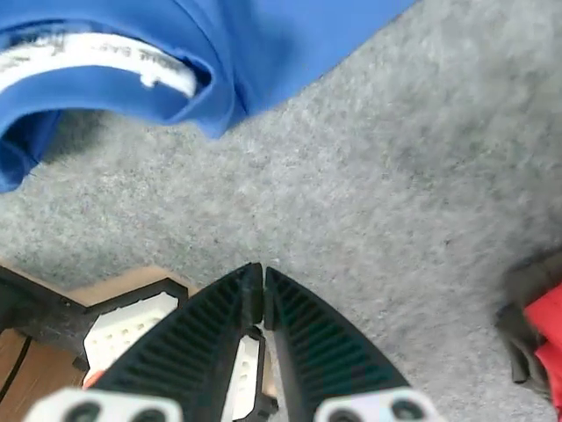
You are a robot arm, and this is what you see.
Query: how far is it point x=432, y=248 to the blue shirt located at x=219, y=44
Report lengths in m. Reply in plain English.
Result: As the crow flies, point x=432, y=248 to the blue shirt located at x=219, y=44 is 0.139 metres.
Query: What's the distance to the blue shirt located at x=219, y=44 from the camera position? Report lengths in m. Reply in plain English.
Result: From where the picture was taken, the blue shirt located at x=219, y=44 is about 0.155 metres away.
Query: Can you tell me which is farther away, point x=363, y=150 or point x=453, y=283? Reply in plain English.
Result: Ranking point x=363, y=150 and point x=453, y=283 by depth, the farther comes out as point x=453, y=283.
Query: Camera distance of point x=190, y=380? Report lengths in m. Reply in plain English.
Result: The distance from the camera to point x=190, y=380 is 0.084 metres.
Query: Tell me: point x=432, y=248 or point x=284, y=294, which is nearer the camera? Reply in plain English.
Result: Between point x=432, y=248 and point x=284, y=294, the one more in the foreground is point x=284, y=294.
Query: Looking at this photo, what's the depth of point x=333, y=271? Report lengths in m. Reply in plain English.
Result: Looking through the camera, point x=333, y=271 is about 0.212 metres away.
Query: So how far away from us is point x=505, y=50 in this picture? Report lengths in m. Reply in plain English.
Result: Along the camera's viewing axis, point x=505, y=50 is 0.157 metres out.
